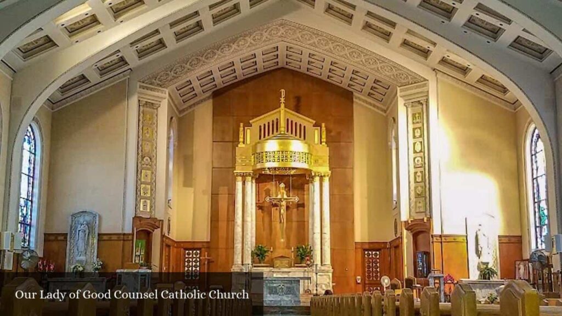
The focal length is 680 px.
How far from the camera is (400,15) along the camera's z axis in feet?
47.8

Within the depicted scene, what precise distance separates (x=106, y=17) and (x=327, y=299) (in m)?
7.96

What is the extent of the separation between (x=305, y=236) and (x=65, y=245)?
22.6ft

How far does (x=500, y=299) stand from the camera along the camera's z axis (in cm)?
203

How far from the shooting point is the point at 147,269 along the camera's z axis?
15898 millimetres

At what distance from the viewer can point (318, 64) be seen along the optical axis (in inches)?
765

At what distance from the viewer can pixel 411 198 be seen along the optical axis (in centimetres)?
1720

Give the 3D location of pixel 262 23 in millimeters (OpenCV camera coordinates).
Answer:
(-474, -3362, 17156)

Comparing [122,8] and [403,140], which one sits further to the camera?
[403,140]

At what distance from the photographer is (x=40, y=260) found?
52.5 feet

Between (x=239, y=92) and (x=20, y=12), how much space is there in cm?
939

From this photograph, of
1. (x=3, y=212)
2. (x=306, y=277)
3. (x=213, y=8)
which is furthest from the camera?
(x=306, y=277)

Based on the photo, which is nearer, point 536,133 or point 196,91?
point 536,133

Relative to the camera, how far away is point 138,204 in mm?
16641

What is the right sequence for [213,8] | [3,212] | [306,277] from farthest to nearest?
1. [306,277]
2. [213,8]
3. [3,212]

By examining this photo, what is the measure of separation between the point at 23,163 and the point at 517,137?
11810 mm

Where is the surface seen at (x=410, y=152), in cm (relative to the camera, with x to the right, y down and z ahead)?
(329, -13, 1742)

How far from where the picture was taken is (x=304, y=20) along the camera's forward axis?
17125 millimetres

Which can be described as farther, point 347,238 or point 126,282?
point 347,238

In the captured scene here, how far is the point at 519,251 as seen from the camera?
54.4 ft

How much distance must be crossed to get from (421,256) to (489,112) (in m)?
3.94

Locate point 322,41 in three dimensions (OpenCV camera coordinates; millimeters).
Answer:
(1083, -3009, 17672)

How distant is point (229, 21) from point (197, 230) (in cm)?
639
